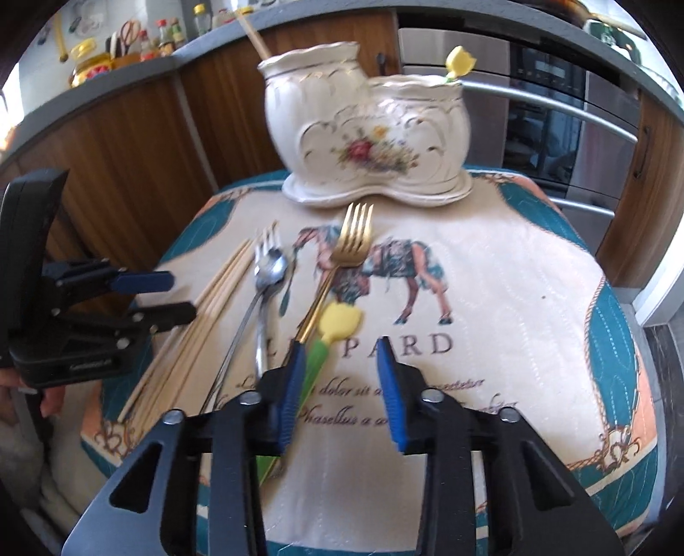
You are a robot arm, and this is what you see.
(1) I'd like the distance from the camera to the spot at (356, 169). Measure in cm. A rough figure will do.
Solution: 21 cm.
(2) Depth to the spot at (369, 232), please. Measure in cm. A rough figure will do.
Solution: 21 cm.
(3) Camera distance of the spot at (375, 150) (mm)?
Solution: 189 mm.
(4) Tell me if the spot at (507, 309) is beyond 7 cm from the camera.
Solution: Yes.
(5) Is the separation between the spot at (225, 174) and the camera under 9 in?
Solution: No.
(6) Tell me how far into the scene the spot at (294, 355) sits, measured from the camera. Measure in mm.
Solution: 104 mm.
